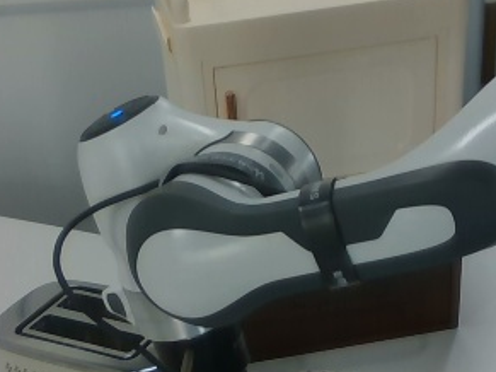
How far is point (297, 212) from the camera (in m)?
0.63
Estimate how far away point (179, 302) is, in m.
0.68
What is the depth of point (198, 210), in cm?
65.3
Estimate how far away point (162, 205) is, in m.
0.66
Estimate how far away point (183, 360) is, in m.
0.83
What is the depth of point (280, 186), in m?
0.71
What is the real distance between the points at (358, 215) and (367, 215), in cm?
0.5
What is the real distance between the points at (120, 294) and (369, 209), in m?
0.29
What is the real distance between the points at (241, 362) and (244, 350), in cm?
1.2
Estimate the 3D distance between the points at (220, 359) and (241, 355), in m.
0.02
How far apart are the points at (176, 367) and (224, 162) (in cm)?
20.4
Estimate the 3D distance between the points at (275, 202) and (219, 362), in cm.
22.2
